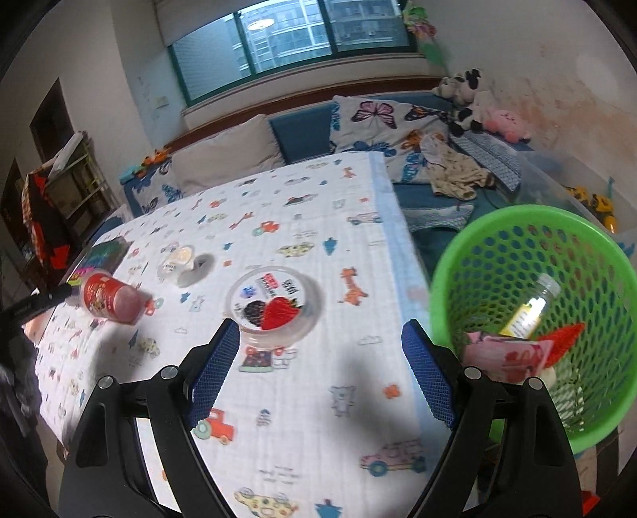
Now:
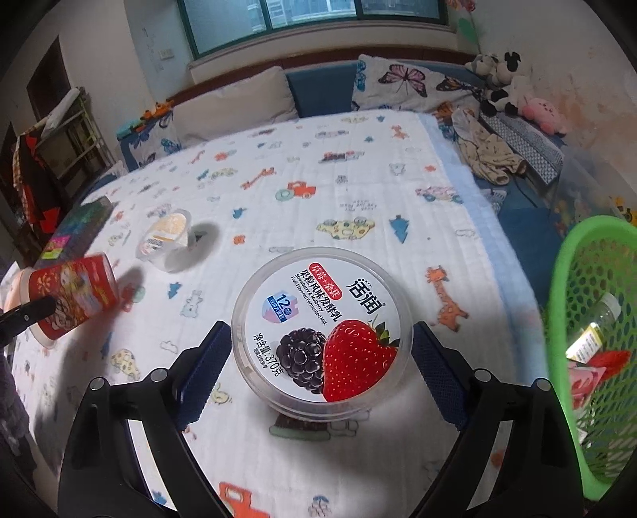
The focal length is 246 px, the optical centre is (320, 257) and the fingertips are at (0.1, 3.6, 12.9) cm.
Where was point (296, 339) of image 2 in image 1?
[253, 304]
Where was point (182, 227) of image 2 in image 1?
[189, 256]
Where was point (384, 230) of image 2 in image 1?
[319, 248]
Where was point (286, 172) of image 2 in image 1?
[260, 214]
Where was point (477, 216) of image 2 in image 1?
[389, 230]
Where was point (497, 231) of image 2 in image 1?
[404, 238]
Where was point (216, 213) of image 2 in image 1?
[212, 247]
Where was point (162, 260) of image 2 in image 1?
[176, 279]
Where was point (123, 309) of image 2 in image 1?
[146, 314]
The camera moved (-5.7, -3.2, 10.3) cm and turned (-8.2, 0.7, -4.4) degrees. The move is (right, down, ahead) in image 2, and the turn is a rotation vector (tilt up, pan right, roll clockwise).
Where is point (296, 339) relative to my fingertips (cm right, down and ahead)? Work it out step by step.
Match in image 1: (253, 304)
Lens distortion: small
Without the rotation = (253, 304) rotated by (8.2, -0.7, 4.4) degrees = (249, 263)
Parallax in y = 263 − 339 = -76 px
Pixels from centre = 263 − 257 = 6 px
Depth = (focal length × move down − pixels from centre × move ahead) / parallax = (246 × (-3.2) − 6 × 10.3) / (-76) = (-787.2 − 61.8) / (-76) = -849 / (-76) = 11.2 cm
Right of the camera ≈ -1.1 cm
Down from the camera ≈ 3.9 cm
From the fingertips = (right, down, depth) − fingertips = (-1.1, 3.9, 11.2) − (0.1, 3.6, 12.9) = (-1.2, 0.3, -1.7) cm
Is that point where the fingertips would close? yes
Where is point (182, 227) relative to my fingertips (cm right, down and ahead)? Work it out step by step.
Match in image 1: (189, 256)
Lens distortion: too large to triangulate
Depth ≈ 20.6 cm
Right of the camera ≈ -13.1 cm
Down from the camera ≈ -2.8 cm
From the fingertips = (right, down, depth) − fingertips = (-13.1, -2.8, 20.6) − (0.1, 3.6, 12.9) = (-13.2, -6.4, 7.7) cm
Is that point where the fingertips would close? no
